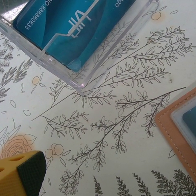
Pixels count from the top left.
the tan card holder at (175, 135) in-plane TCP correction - 36 millimetres to the right, 3 millimetres up.
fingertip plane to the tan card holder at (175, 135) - 18 millimetres.
